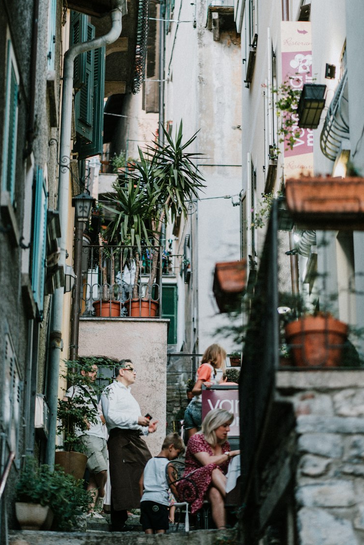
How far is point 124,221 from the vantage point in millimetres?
18355

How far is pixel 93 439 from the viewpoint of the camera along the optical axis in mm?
13592

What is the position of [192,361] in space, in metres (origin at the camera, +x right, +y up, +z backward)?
(0.19, -1.54, -19.39)

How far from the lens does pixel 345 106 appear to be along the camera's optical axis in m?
11.2

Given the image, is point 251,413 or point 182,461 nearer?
point 251,413

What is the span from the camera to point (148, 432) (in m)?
11.4

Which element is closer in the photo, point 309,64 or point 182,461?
point 182,461

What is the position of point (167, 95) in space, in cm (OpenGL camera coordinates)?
(-45, 552, -3483)

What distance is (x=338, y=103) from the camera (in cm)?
1138

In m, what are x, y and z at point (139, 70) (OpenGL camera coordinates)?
(-0.81, 3.83, -21.24)

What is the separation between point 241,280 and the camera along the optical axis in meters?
8.15

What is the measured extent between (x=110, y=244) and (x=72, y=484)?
28.0 feet

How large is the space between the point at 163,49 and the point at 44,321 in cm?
2533

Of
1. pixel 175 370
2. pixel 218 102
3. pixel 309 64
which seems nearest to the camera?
pixel 309 64

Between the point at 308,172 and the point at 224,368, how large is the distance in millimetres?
6427

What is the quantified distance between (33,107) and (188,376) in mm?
10825

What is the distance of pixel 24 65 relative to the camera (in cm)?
904

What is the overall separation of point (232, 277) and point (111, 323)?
9614 mm

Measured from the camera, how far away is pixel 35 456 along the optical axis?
11332 mm

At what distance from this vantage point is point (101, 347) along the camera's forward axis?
57.3ft

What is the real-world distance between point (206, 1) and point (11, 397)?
19587mm

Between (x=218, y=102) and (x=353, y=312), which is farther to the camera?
(x=218, y=102)

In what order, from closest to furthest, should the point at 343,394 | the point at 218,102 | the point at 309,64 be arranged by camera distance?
1. the point at 343,394
2. the point at 309,64
3. the point at 218,102
